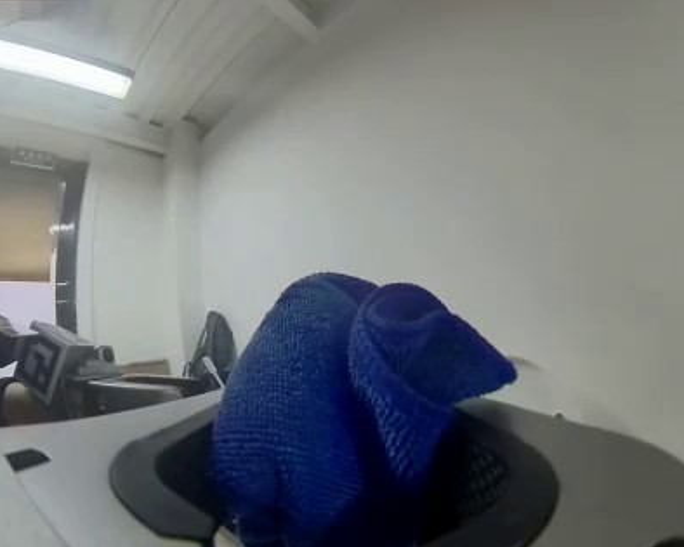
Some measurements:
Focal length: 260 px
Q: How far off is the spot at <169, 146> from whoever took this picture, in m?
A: 1.650 m
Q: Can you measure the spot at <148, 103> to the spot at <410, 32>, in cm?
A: 176.3 cm
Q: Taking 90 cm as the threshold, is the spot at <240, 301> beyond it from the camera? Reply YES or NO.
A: YES
